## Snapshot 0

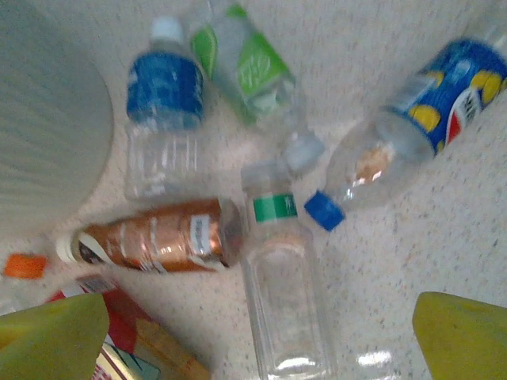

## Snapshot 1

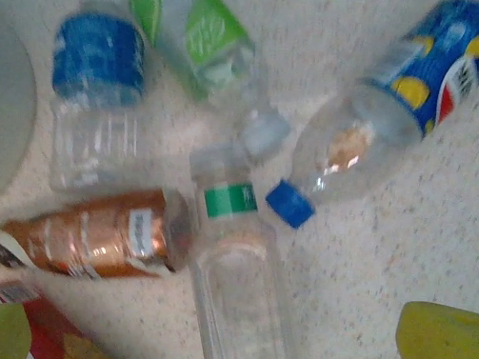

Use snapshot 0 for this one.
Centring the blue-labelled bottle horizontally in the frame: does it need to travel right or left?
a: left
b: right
a

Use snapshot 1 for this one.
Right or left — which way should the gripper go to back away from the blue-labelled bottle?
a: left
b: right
a

